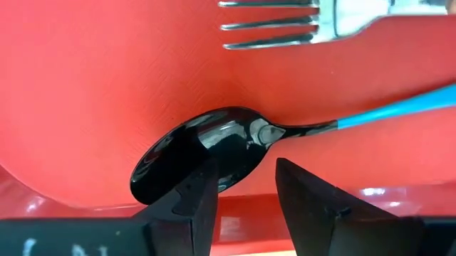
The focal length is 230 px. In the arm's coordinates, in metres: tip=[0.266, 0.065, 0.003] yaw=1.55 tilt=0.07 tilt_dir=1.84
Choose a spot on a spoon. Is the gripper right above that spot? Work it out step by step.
Spoon: pixel (206, 153)
Going straight down, the gripper lands at: (251, 170)
Error right in the image ~ -0.020 m
Error up in the image ~ 0.011 m
Image right, in the arm's axes = (cos(yaw), sin(yaw)) = (cos(1.55), sin(1.55)) = (0.021, 1.000)
Image up, in the arm's axes = (-sin(yaw), cos(yaw)) = (-1.000, 0.021)
Move = error right * image right + error up * image up = -0.020 * (0.021, 1.000) + 0.011 * (-1.000, 0.021) = (-0.011, -0.020) m
Goal = tip + move = (0.266, 0.065) + (-0.011, -0.020) = (0.255, 0.045) m
Length of the move = sqrt((-0.011)**2 + (-0.020)**2) = 0.023 m
Lined up (within 0.02 m)? 0.023 >= 0.02, so no
